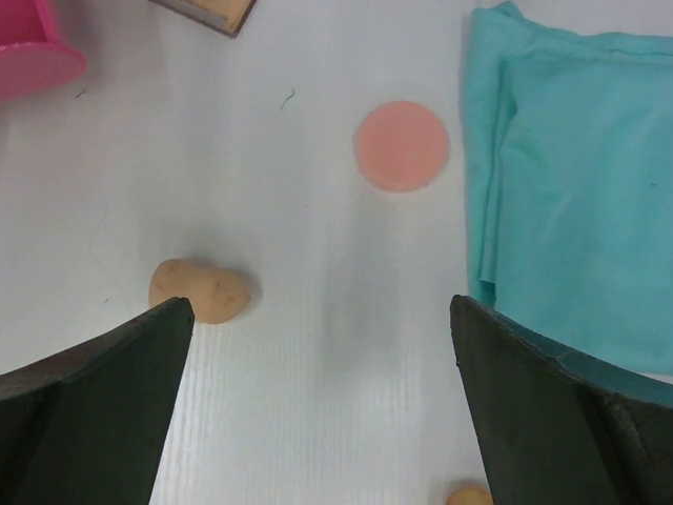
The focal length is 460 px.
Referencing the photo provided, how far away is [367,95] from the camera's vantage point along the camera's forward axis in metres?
0.30

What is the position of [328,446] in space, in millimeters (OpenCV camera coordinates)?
(-5, 115, 269)

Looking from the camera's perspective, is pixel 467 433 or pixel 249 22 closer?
pixel 467 433

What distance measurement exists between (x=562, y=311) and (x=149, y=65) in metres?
0.30

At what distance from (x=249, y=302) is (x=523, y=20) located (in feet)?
0.82

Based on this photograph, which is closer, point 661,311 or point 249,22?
point 661,311

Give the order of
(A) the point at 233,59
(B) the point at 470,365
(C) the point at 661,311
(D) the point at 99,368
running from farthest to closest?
(A) the point at 233,59 > (C) the point at 661,311 > (B) the point at 470,365 > (D) the point at 99,368

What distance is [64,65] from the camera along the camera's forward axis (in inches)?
8.95

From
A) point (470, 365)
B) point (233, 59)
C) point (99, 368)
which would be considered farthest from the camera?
point (233, 59)

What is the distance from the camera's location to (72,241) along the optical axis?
27.9cm

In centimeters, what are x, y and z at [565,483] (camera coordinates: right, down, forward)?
(4.0, 4.1, 8.0)

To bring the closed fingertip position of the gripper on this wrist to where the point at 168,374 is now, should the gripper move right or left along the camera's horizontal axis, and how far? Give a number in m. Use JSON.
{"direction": "left", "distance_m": 0.041}

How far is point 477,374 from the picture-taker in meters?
0.12

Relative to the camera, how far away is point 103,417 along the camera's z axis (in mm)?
89

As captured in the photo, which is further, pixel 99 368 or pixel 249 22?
pixel 249 22

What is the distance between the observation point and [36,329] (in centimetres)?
27.1

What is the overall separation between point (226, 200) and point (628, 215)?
245 mm

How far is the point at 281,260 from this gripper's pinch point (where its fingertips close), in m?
0.14

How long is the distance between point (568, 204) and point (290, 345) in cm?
18.7

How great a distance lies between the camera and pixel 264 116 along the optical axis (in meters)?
0.29

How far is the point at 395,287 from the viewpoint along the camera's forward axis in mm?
282

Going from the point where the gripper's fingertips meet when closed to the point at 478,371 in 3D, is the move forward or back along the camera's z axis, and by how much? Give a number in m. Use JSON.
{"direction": "back", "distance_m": 0.025}

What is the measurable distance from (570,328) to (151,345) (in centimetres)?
23.5

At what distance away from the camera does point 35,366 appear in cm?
8.8

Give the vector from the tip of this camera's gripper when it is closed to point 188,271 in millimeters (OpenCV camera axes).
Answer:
(-76, -7, 101)

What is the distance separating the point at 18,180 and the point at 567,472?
32.8 centimetres

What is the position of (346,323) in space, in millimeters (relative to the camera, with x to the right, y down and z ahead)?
(6, 43, 278)
